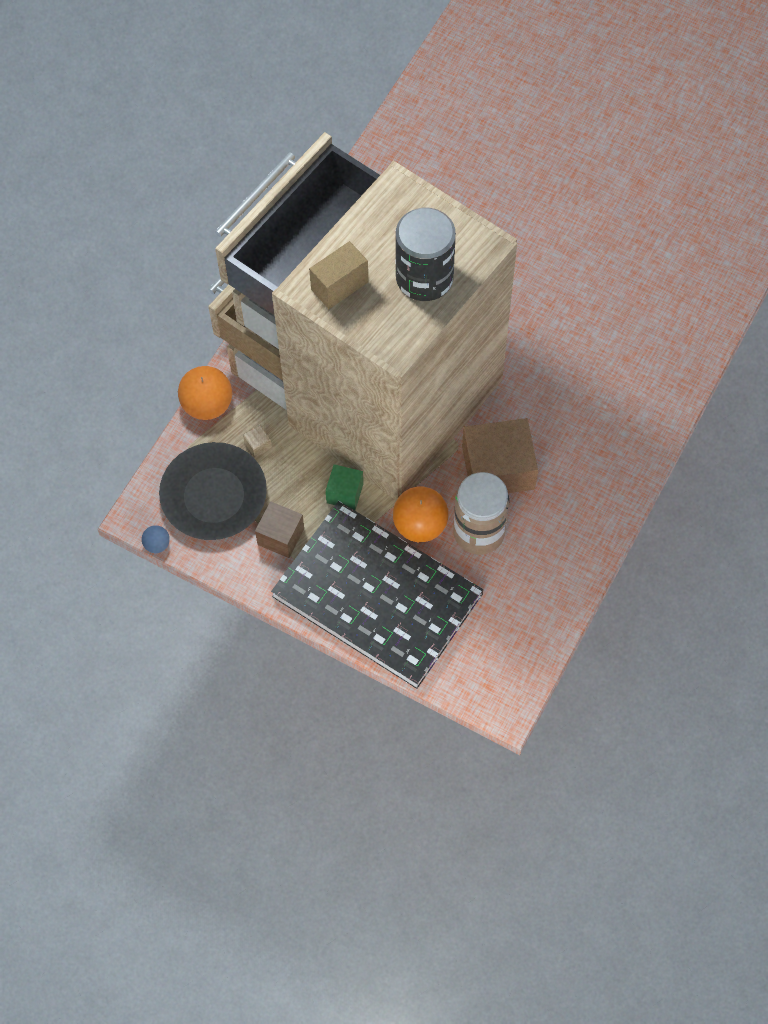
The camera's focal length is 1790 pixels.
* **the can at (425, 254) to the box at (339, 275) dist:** 0.12 metres
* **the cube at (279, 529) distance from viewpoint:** 2.51 metres
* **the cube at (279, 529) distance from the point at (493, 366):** 0.39 metres
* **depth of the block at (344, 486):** 2.54 metres
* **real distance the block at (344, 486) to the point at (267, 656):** 0.73 metres
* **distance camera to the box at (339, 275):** 2.23 metres
